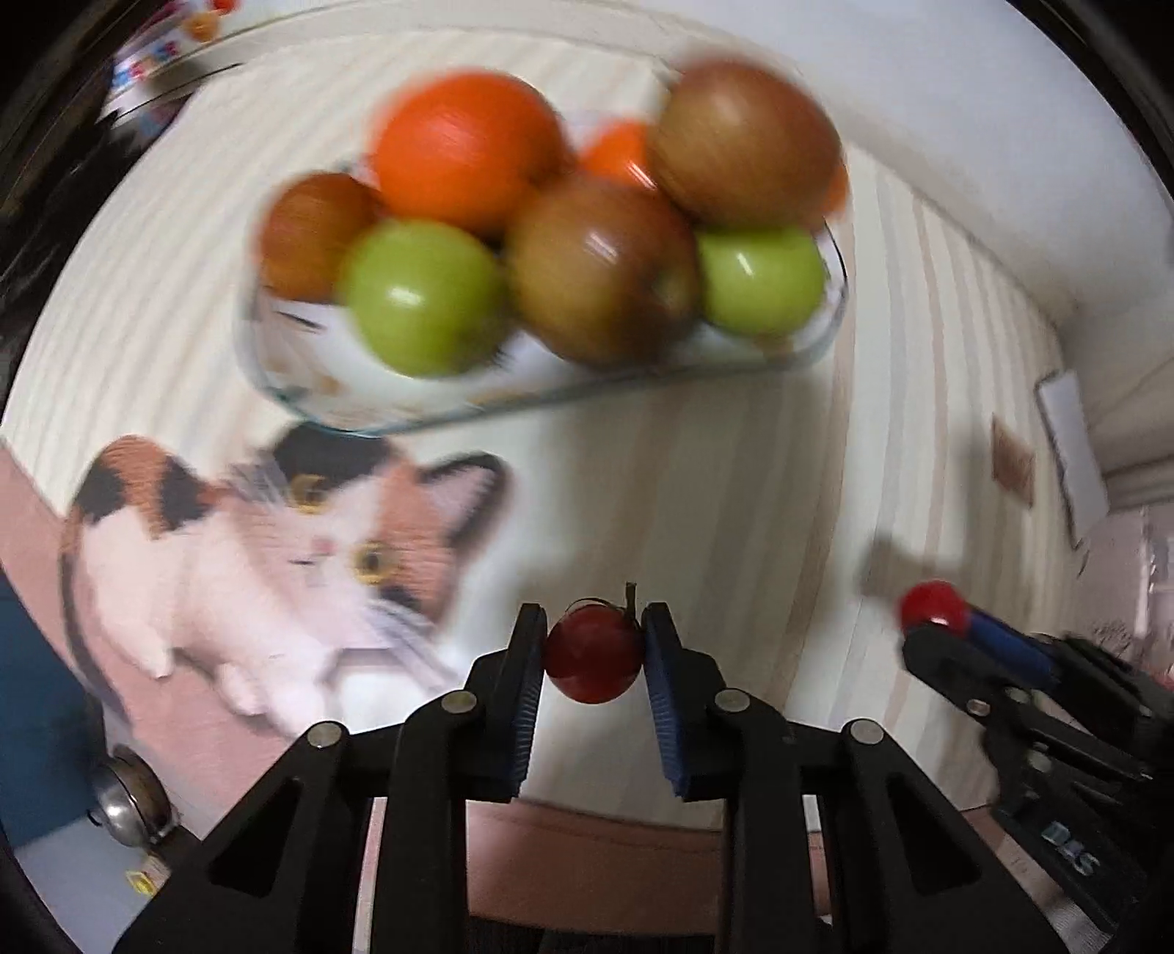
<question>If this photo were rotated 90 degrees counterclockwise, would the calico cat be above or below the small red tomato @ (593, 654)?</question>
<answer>Below.</answer>
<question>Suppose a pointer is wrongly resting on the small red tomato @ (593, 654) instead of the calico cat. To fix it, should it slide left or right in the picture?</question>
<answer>Left.</answer>
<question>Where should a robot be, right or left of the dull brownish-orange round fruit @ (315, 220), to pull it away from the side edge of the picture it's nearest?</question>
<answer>Right.</answer>
